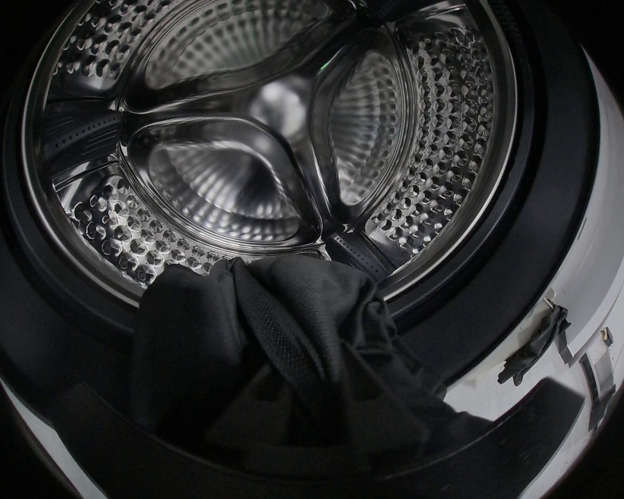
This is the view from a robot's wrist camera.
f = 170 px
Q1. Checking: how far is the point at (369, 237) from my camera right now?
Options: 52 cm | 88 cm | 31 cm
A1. 31 cm

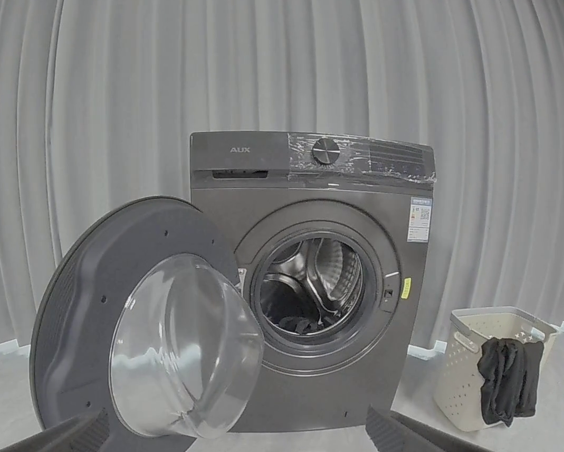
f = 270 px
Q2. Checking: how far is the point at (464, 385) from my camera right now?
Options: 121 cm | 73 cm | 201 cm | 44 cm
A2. 73 cm

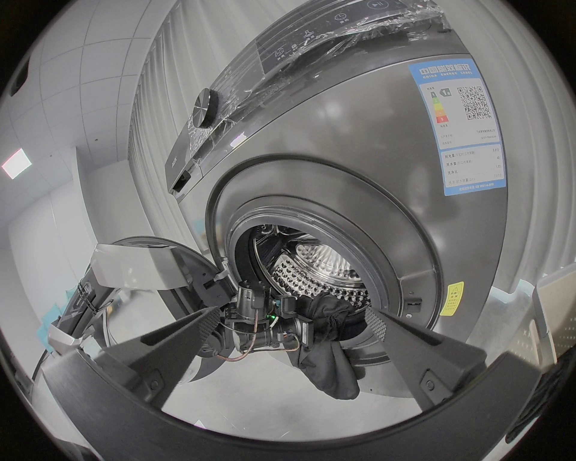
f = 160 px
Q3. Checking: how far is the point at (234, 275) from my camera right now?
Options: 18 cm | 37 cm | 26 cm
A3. 37 cm

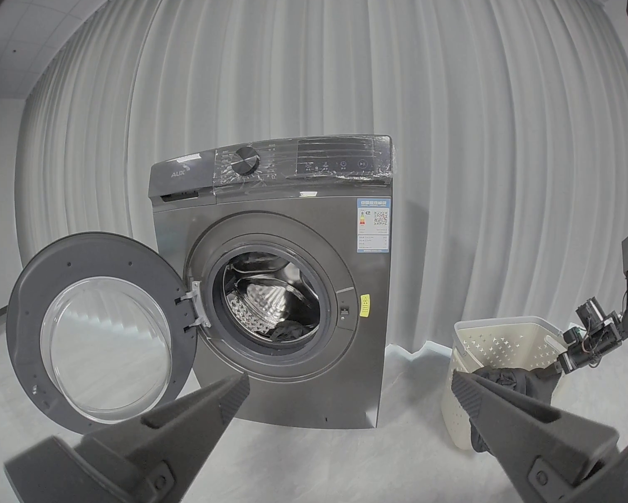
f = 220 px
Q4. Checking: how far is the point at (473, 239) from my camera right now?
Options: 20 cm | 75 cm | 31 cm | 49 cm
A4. 75 cm

